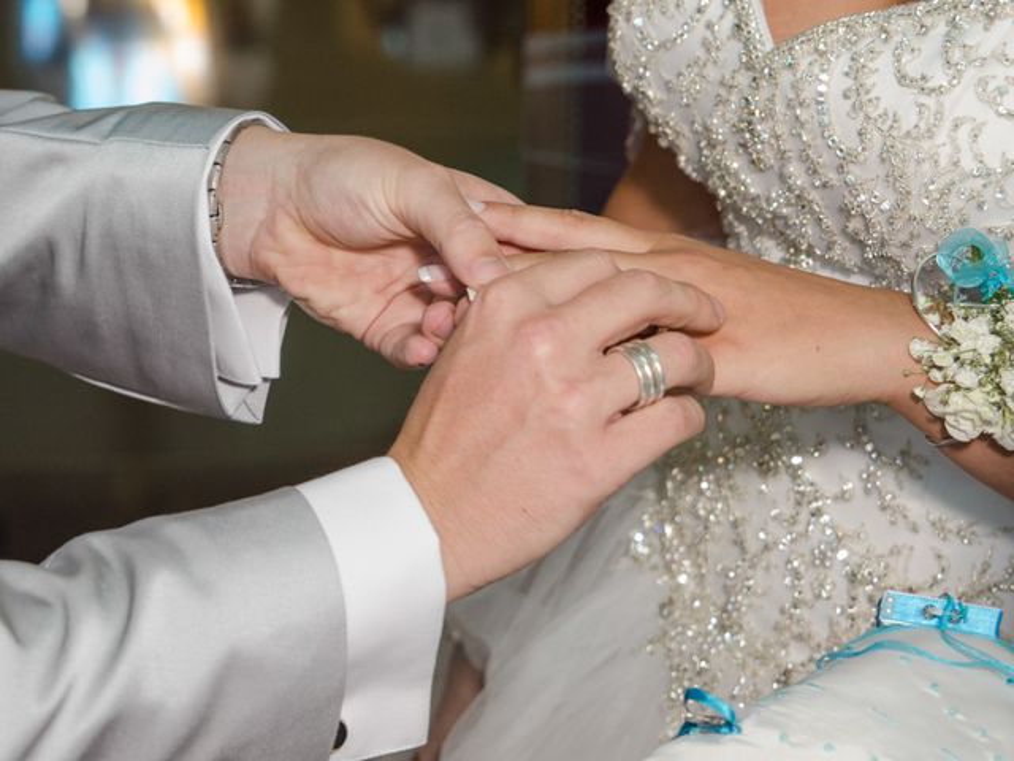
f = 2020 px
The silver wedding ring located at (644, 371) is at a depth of 28.2 inches.
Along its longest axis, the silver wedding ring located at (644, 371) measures 0.9 inches.
